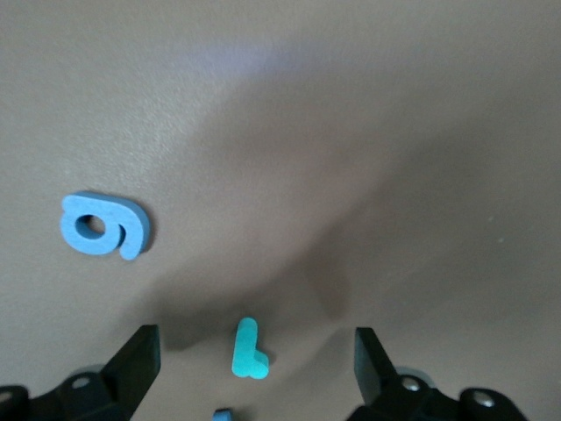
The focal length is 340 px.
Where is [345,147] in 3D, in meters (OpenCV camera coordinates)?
(0.026, -0.027, 0.140)

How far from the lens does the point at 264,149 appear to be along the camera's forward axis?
0.14 meters

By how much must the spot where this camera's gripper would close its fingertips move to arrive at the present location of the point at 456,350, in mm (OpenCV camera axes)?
(96, 8, 0)

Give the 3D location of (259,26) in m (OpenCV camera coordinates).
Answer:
(-0.009, -0.071, 0.129)

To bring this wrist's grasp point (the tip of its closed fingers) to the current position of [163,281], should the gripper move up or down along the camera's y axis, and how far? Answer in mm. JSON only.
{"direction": "up", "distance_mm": 29}

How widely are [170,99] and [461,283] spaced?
0.495 feet

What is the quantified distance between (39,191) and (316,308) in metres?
0.13

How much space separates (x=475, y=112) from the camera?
0.456ft

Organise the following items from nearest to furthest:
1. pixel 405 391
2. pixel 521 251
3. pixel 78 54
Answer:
pixel 405 391, pixel 78 54, pixel 521 251

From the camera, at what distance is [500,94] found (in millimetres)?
138

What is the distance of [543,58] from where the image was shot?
135 mm

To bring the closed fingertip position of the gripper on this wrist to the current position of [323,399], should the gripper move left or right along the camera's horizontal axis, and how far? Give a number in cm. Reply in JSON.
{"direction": "right", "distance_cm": 3.1}

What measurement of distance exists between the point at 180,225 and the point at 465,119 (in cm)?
12.8

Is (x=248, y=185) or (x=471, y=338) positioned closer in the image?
(x=248, y=185)

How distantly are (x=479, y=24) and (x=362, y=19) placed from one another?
0.153ft

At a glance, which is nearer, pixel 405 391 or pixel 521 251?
pixel 405 391

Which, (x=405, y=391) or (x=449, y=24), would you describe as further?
(x=449, y=24)

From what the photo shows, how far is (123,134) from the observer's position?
0.14m

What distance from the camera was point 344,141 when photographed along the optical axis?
140 millimetres

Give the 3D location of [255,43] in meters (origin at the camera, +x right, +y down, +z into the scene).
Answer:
(-0.010, -0.065, 0.130)

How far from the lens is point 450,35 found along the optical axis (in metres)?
0.13

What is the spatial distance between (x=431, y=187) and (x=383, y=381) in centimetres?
8.1

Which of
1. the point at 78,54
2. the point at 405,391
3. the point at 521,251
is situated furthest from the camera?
the point at 521,251

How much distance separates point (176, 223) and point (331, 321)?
0.08 meters

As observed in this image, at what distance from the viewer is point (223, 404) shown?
0.17m

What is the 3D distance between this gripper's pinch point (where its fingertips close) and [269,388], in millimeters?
27

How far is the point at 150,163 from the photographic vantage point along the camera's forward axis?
5.47 inches
